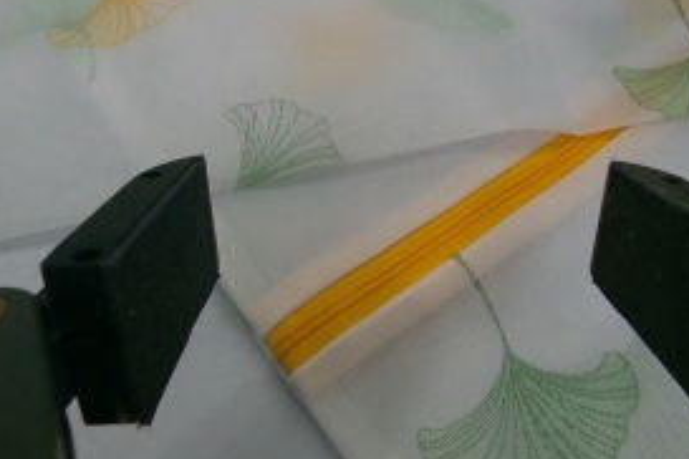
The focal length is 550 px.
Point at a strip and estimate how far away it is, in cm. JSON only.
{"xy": [427, 250], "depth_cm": 14.8}
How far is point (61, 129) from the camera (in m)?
0.175
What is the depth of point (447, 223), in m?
0.152
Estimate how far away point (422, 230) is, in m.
0.151
